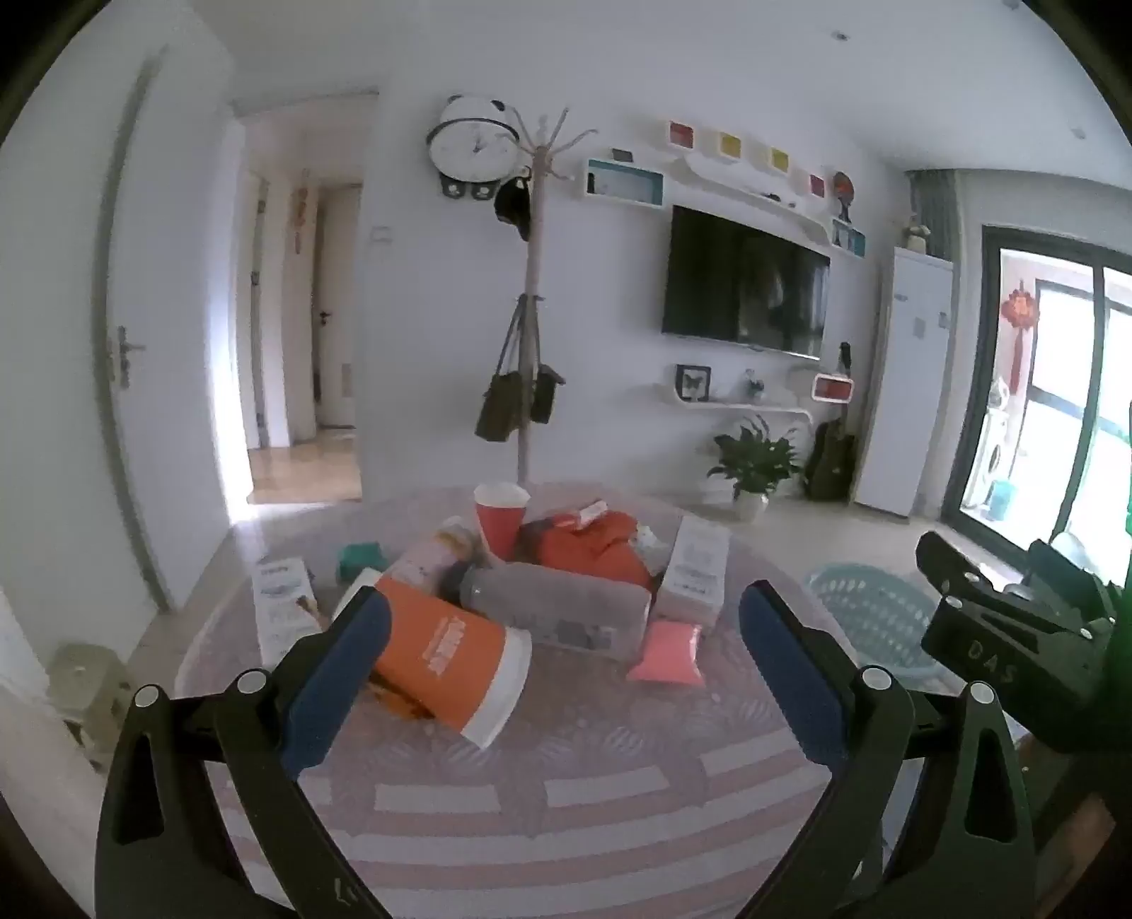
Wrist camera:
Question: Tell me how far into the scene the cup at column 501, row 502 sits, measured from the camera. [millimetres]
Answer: I'd estimate 385 mm.

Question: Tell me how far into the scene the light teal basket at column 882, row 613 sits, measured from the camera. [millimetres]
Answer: I'd estimate 542 mm.

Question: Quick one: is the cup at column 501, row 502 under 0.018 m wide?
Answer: no

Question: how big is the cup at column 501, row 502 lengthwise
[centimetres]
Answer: Maybe 6 cm.

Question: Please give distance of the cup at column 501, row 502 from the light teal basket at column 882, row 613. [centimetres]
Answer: They're about 63 cm apart.

